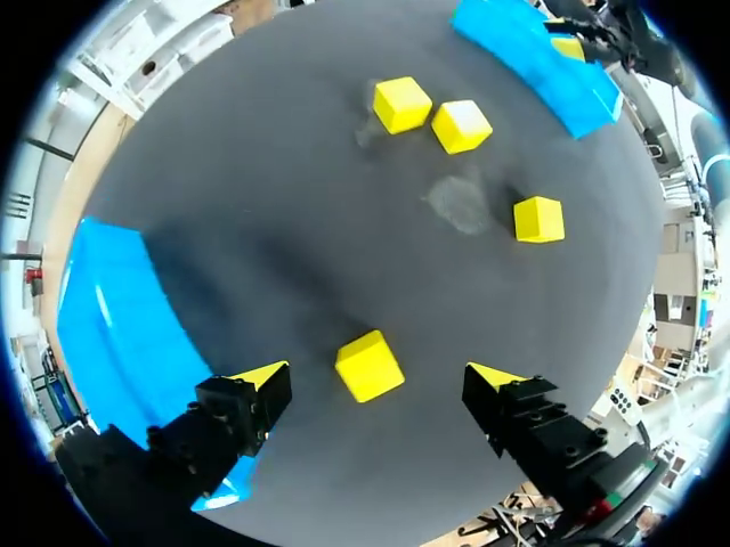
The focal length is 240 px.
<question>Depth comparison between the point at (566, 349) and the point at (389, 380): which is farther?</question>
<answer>point at (566, 349)</answer>
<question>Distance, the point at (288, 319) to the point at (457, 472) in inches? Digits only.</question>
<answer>8.4</answer>
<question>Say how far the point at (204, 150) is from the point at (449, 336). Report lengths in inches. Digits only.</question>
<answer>9.8</answer>
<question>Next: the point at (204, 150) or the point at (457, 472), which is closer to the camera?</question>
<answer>point at (204, 150)</answer>
